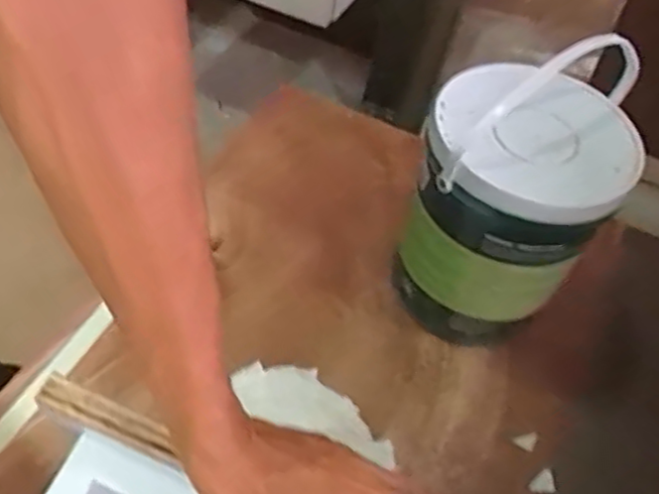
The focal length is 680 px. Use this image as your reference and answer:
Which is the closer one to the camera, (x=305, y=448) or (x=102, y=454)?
(x=305, y=448)

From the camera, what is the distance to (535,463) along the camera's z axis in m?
0.636

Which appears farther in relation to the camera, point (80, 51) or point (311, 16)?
point (311, 16)

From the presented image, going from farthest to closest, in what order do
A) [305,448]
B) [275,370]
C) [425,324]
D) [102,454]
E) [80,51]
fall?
[425,324], [275,370], [102,454], [305,448], [80,51]

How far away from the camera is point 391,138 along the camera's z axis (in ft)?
2.930

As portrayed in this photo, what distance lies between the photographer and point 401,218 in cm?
78.3

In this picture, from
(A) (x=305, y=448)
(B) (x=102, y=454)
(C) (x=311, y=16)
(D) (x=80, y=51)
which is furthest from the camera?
(C) (x=311, y=16)

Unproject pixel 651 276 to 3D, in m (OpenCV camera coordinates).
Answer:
(0.411, 0.037, 0.883)

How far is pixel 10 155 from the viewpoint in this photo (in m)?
1.377

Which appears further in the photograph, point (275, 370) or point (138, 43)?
point (275, 370)

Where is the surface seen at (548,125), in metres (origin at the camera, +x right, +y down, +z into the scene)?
(0.198, -0.110, 0.621)

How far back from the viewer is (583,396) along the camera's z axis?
0.679 metres

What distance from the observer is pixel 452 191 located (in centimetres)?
57.2

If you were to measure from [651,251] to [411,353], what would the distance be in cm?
41.3

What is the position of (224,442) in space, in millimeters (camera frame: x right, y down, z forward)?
(-51, 95, 326)

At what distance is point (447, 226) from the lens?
608 mm

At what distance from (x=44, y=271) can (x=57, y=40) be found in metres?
1.243

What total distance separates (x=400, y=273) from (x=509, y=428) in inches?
7.27

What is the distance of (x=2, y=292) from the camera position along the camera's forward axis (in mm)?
1349

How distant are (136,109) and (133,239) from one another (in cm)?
5.3

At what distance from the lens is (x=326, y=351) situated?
66.8cm

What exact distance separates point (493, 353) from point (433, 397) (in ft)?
0.310

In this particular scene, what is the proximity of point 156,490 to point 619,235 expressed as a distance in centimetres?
65.7
